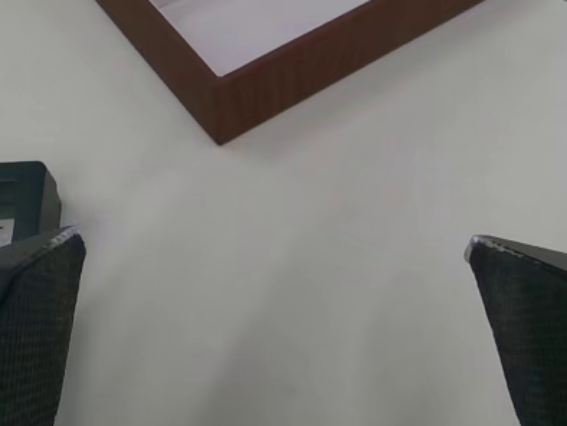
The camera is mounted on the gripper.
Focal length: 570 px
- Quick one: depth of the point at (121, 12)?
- Depth: 7.3 in.
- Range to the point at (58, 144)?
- It's roughly 6.6 in from the lens.
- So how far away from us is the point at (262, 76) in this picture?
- Depth: 6.4 in.
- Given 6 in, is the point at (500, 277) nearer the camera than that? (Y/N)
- Y
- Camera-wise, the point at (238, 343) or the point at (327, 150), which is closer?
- It looks like the point at (238, 343) is nearer.
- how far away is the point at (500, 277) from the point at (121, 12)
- 5.9 in
